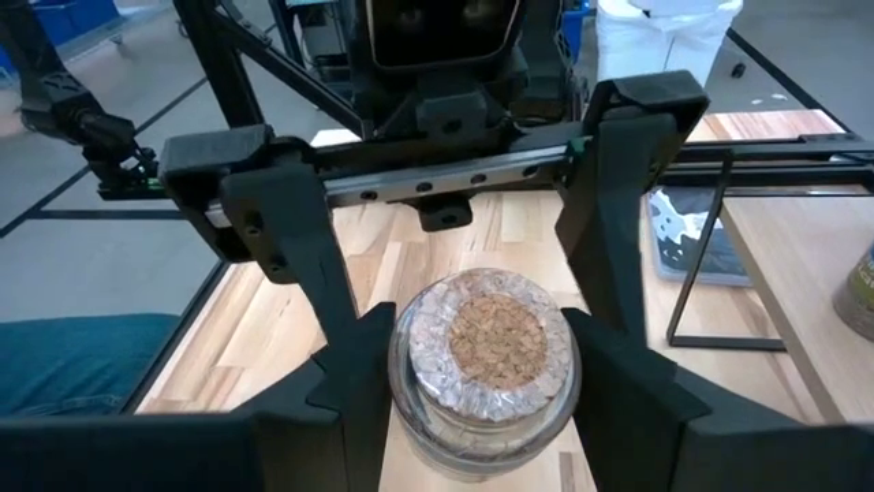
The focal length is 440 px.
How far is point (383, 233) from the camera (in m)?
0.54
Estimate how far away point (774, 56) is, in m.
2.43
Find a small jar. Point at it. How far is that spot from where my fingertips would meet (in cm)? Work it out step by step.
Where the fingertips would meet: pixel (482, 325), depth ~ 10.9 cm
Small jar: pixel (484, 353), depth ~ 8.0 cm
Forward = object depth - fingertip depth = 8.0 - 10.9 = -2.9 cm
Right of the fingertips ~ -0.2 cm
Down from the fingertips ~ 0.0 cm
Distance = sqrt(forward**2 + right**2 + down**2) = sqrt((-2.9)**2 + (-0.2)**2 + 0.0**2) = 2.9 cm
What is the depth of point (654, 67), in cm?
157.7
